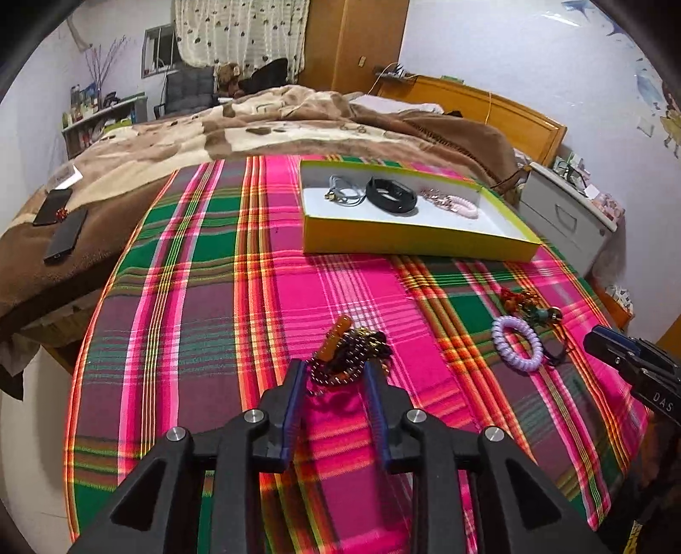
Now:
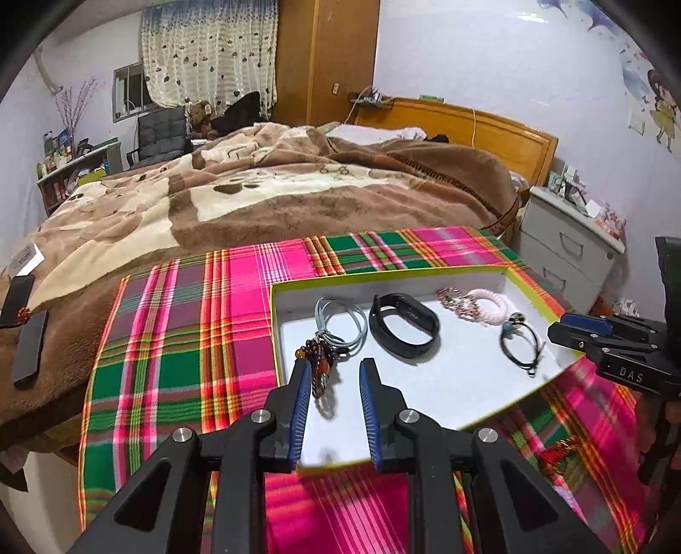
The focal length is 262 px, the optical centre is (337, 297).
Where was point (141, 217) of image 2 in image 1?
[180, 146]
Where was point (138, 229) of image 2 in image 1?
[178, 154]
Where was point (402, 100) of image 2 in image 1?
[424, 78]
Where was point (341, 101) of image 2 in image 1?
[366, 73]
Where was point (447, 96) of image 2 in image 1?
[467, 79]
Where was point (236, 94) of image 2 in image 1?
[265, 59]
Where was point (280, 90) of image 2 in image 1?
[308, 59]
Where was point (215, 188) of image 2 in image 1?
[247, 130]
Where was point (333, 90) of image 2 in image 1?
[359, 63]
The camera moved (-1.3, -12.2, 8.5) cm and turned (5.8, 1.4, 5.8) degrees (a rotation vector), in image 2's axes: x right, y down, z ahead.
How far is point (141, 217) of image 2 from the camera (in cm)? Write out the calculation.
Same point in image 1: (180, 146)
Lens distortion: too large to triangulate
Depth: about 48.1 cm
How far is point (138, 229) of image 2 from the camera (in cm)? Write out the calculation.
Same point in image 1: (178, 154)
Lens distortion: too large to triangulate
Depth: about 45.2 cm
